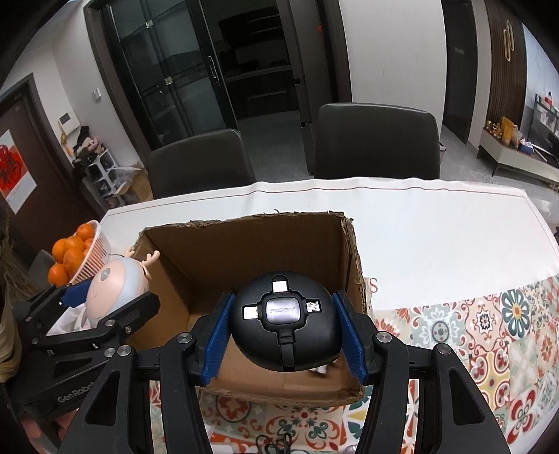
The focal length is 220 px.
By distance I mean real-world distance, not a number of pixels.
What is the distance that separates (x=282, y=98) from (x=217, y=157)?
2676 mm

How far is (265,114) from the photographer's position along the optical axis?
2785 mm

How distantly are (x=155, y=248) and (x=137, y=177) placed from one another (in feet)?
5.19

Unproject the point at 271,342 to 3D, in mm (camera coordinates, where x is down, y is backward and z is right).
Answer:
(45, -88, -5)

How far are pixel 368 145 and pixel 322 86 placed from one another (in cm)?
87.7

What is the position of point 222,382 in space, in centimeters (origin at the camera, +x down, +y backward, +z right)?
(18.2, -22.6, -7.8)

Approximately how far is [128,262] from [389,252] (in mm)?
335

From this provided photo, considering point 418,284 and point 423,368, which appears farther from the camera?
point 418,284

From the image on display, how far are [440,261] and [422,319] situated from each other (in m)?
0.11

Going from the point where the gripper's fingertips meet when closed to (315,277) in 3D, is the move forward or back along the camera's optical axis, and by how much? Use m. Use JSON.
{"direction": "forward", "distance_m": 0.118}

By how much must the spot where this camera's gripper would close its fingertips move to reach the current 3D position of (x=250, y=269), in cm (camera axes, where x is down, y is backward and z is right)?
(-0.3, -12.0, -3.9)

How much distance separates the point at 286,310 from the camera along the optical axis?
0.10 metres

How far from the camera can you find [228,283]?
0.939 feet

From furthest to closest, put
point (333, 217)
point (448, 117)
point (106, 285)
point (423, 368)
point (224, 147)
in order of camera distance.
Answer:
point (448, 117), point (224, 147), point (333, 217), point (106, 285), point (423, 368)

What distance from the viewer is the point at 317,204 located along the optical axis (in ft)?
1.34

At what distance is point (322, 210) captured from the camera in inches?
15.48

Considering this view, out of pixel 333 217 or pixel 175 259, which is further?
pixel 175 259

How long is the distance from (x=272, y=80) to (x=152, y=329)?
3133mm

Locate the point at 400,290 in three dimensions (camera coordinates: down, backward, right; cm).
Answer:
(7.1, -26.7, 16.6)

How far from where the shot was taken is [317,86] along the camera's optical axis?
3.527 ft

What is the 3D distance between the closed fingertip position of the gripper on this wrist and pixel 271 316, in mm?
36

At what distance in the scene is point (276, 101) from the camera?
258.0 centimetres

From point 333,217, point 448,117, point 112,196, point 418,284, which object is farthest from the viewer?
point 448,117

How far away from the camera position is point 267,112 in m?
2.73

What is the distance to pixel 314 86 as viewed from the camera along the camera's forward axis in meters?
1.08

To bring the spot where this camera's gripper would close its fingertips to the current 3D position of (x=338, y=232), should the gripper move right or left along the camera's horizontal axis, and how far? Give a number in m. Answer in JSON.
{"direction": "right", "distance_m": 0.048}

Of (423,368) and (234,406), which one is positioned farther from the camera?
(234,406)
